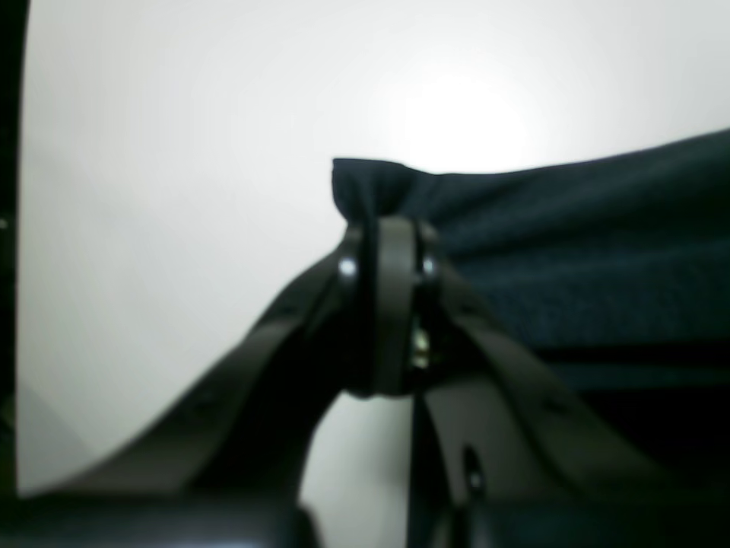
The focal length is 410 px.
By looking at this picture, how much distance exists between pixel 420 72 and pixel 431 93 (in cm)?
1.5

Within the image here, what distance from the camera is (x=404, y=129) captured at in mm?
220

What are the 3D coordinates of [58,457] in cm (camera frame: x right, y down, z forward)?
(-19.0, 11.4, 26.1)

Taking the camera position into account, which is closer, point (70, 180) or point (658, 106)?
point (658, 106)

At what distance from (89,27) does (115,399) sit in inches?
10.84

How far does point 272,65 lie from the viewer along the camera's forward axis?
0.842 feet

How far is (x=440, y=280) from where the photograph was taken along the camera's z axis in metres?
0.097

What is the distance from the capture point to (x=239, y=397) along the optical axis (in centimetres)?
6.3

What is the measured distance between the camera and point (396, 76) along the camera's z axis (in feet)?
0.741

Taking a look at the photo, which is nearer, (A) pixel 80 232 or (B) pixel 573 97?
(B) pixel 573 97

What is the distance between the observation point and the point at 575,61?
192 mm

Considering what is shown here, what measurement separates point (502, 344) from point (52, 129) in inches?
14.57

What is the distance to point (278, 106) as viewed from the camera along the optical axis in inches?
9.91

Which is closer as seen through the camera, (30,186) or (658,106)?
(658,106)

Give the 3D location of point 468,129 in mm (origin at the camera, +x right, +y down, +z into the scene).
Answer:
(52, -72, 206)

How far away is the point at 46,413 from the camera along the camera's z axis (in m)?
0.267

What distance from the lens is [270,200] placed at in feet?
0.799

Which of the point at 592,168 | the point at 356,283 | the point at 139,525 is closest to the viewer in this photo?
the point at 139,525

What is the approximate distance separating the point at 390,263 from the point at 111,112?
11.39 inches

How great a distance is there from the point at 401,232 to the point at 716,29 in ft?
0.616

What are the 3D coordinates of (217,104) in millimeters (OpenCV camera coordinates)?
(-93, -107, 267)

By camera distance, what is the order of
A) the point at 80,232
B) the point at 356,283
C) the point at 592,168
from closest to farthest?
the point at 356,283, the point at 592,168, the point at 80,232

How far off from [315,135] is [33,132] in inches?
9.47
